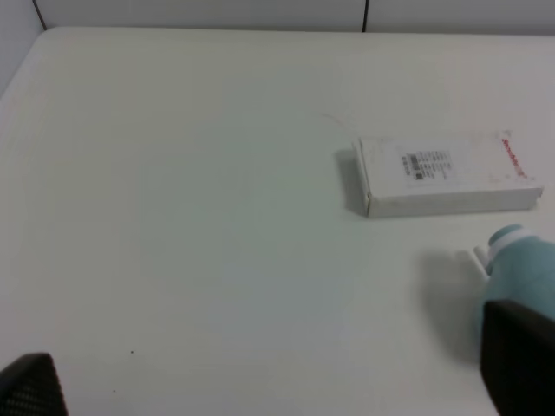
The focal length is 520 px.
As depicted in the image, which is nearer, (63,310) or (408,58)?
(63,310)

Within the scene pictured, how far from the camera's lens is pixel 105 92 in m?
0.565

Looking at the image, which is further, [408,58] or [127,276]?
[408,58]

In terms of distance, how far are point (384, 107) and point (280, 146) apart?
12.6cm

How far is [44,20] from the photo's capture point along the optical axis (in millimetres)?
652

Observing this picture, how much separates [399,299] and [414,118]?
0.226 metres

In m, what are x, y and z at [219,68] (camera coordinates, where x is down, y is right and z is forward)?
(-0.163, -0.071, 0.600)

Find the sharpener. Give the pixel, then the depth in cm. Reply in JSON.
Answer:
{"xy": [525, 269], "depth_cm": 32.7}

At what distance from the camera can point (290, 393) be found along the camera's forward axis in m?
0.350

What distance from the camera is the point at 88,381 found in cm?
35.3

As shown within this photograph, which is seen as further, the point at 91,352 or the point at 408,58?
the point at 408,58

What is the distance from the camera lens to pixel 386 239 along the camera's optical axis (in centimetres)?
43.7

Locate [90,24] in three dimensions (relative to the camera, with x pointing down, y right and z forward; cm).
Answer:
(-23.0, -23.7, 65.5)

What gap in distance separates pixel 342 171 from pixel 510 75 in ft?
0.834

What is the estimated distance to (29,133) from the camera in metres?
0.517

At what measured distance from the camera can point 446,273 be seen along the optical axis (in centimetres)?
41.4

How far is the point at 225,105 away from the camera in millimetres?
554

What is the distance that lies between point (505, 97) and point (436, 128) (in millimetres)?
99
